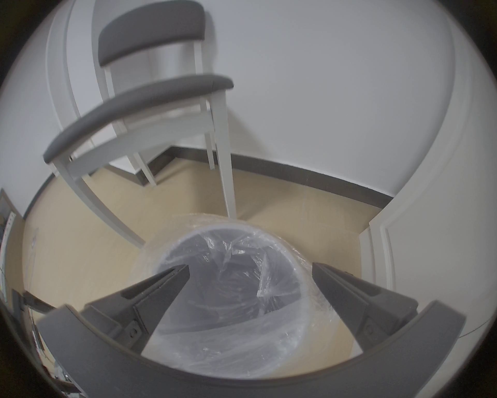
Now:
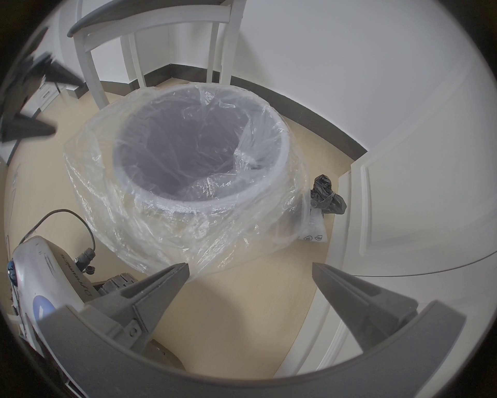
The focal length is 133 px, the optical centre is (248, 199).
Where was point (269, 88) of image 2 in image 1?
[270, 159]
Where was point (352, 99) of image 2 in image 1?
[356, 150]
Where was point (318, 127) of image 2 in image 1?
[327, 185]
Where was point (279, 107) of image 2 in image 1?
[283, 177]
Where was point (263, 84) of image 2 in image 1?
[263, 156]
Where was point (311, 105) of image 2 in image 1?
[315, 167]
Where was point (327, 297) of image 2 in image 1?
on the gripper
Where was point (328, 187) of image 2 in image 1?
hidden
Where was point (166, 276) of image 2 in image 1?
on the gripper
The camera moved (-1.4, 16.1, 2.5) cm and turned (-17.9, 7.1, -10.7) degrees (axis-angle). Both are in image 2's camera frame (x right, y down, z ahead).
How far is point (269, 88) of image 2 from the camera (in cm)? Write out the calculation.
In image 1: (270, 159)
Lens distortion: too large to triangulate
Estimated depth ≈ 49.3 cm
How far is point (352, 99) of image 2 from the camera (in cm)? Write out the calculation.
In image 1: (356, 150)
Lens distortion: too large to triangulate
Estimated depth ≈ 36.9 cm
